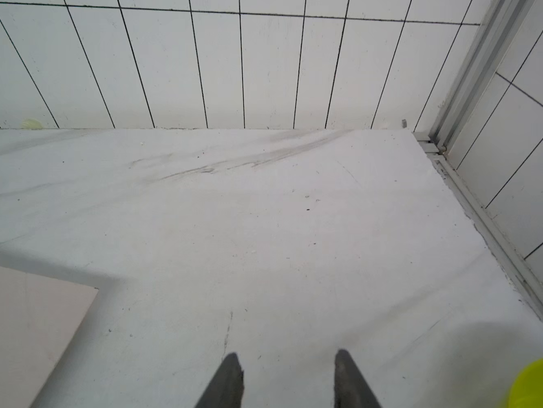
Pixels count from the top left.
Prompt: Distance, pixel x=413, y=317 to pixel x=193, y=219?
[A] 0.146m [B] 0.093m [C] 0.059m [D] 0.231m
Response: [D] 0.231m

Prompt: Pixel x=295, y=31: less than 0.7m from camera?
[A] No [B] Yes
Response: [B] Yes

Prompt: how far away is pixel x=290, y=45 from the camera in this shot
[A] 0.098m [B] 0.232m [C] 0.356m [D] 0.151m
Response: [C] 0.356m

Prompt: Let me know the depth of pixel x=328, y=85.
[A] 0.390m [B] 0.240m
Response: [A] 0.390m

